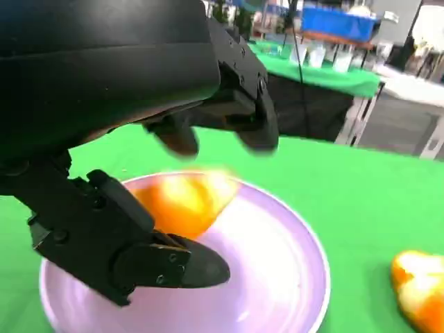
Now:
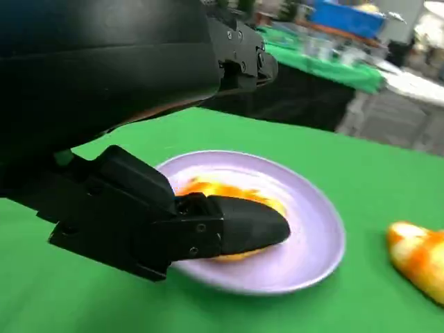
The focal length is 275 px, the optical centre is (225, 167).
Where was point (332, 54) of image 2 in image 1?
[324, 60]
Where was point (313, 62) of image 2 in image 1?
[304, 70]
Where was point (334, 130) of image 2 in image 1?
[332, 139]
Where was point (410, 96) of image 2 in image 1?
[412, 99]
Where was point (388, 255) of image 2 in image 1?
[395, 298]
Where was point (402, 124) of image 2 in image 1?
[406, 130]
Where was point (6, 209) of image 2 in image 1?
out of view
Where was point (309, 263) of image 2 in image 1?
[284, 320]
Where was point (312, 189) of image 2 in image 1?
[293, 215]
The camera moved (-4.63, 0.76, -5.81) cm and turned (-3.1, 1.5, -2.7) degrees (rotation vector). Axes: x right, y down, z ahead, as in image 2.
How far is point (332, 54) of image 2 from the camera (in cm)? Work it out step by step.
In image 1: (324, 60)
Lens distortion: small
Corrected for the turn = (324, 60) rotated by (3.1, -1.5, 2.7) degrees = (323, 48)
Parallax in x = 323 - 332 = -9 px, too small to triangulate
Estimated depth: about 95.7 cm
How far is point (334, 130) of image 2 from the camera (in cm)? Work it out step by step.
In image 1: (332, 139)
Lens distortion: small
Corrected for the turn = (332, 139) rotated by (3.1, -1.5, 2.7) degrees = (326, 129)
Parallax in x = 326 - 334 = -8 px, too small to triangulate
Estimated depth: about 102.4 cm
